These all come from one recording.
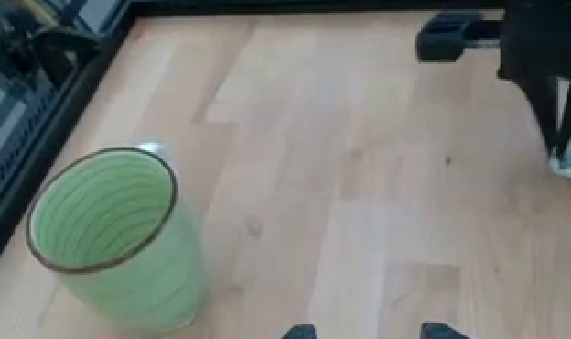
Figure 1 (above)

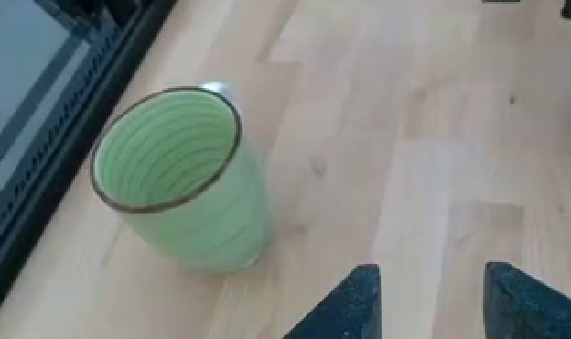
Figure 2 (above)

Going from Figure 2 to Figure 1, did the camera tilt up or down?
up
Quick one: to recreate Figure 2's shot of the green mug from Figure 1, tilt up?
no
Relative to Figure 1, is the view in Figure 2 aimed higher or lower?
lower
